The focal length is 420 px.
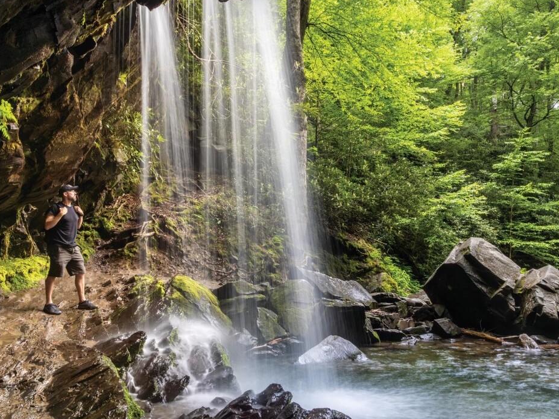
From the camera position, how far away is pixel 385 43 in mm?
12544

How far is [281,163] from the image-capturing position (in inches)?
528

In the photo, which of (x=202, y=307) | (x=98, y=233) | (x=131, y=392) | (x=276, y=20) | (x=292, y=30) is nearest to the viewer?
(x=131, y=392)

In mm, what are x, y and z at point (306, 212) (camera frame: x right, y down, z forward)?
(792, 91, 12645)

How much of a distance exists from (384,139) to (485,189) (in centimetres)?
465

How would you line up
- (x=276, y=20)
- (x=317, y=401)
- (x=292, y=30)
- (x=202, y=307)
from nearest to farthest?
1. (x=317, y=401)
2. (x=202, y=307)
3. (x=292, y=30)
4. (x=276, y=20)

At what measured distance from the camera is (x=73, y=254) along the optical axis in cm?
653

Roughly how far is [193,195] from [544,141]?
17.2 meters

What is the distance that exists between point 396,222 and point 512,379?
765 cm

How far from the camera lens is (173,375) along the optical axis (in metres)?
5.38

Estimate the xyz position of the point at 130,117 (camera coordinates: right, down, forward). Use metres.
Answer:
(-3.71, -2.29, 10.43)

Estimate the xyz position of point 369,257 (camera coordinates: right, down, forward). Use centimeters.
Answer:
(290, 156, 1373)

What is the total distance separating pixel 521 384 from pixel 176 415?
5.71 m

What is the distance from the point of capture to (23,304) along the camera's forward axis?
634 centimetres

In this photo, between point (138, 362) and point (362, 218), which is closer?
point (138, 362)

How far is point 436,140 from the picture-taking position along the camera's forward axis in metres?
17.0

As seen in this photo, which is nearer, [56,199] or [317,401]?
[317,401]

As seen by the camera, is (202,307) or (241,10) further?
(241,10)

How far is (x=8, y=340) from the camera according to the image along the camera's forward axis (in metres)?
5.05

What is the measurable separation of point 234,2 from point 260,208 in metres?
6.29

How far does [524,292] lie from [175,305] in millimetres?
8914

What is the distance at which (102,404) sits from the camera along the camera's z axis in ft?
12.3

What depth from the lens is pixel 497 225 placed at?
53.6 feet
